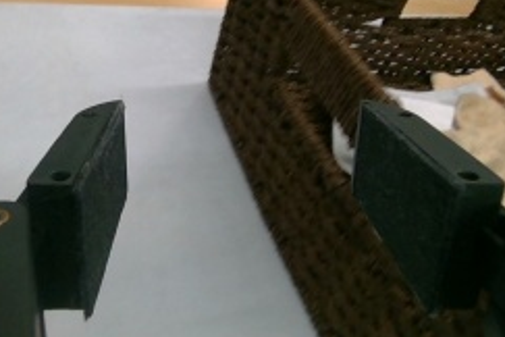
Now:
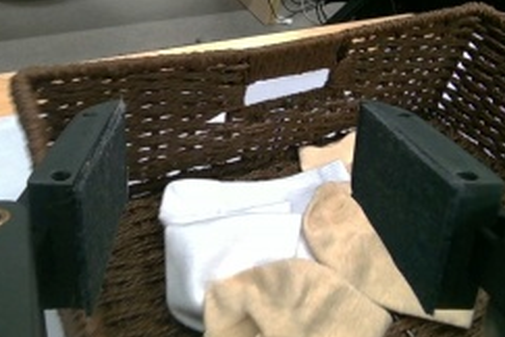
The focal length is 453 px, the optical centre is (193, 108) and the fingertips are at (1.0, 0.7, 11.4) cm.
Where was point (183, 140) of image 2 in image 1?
[344, 35]
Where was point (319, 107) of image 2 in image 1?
[461, 34]
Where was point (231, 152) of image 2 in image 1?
[375, 61]
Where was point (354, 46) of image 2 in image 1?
out of view
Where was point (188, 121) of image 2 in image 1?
[352, 18]
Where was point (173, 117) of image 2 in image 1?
[342, 10]
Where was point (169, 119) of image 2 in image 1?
[338, 11]
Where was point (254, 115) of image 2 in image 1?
[406, 27]
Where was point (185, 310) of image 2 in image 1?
[348, 157]
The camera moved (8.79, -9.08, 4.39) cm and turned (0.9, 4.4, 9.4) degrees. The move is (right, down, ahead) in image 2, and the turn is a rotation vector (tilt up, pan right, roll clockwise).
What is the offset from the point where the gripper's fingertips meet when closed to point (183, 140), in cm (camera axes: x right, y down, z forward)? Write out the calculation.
Same point in image 1: (344, 35)
Lens distortion: small
Corrected for the turn = (344, 35) rotated by (-0.9, -4.4, -9.4) degrees = (293, 23)
Disparity in y = 23 - 140 = -117 px
Pixels from centre = 23 - 108 = -85 px
Depth = (focal length · move down - pixels from centre · move ahead) / disparity = (453 · (-9.08) - (-85) · 4.39) / (-117) = (-4113.24 - (-373.15)) / (-117) = -3740.09 / (-117) = 32.0 cm
Right of the camera = (x - centre x) · depth / focal length = (183 - 193) · 32.0 / 453 = -0.7 cm
Down from the camera = (y - centre y) · depth / focal length = (140 - 108) · 32.0 / 453 = 2.3 cm
From the fingertips = (right, down, depth) - fingertips = (-0.7, 2.3, 32.0) - (1.0, 0.7, 11.4) = (-1.7, 1.6, 20.6) cm
Between the fingers? no
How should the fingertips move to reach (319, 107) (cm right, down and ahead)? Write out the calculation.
Same point in image 1: (461, 34)
Lens distortion: small
Corrected for the turn = (461, 34) rotated by (-0.9, -4.4, -9.4) degrees = (401, 6)
Disparity in y = 6 - 107 = -101 px
Pixels from centre = 6 - 108 = -102 px
Depth = (focal length · move down - pixels from centre · move ahead) / disparity = (453 · (-9.08) - (-102) · 4.39) / (-101) = (-4113.24 - (-447.78)) / (-101) = -3665.46 / (-101) = 36.3 cm
Right of the camera = (x - centre x) · depth / focal length = (319 - 193) · 36.3 / 453 = 10.1 cm
Down from the camera = (y - centre y) · depth / focal length = (107 - 108) · 36.3 / 453 = -0.1 cm
From the fingertips = (right, down, depth) - fingertips = (10.1, -0.1, 36.3) - (1.0, 0.7, 11.4) = (9.1, -0.8, 24.9) cm
Between the fingers? no
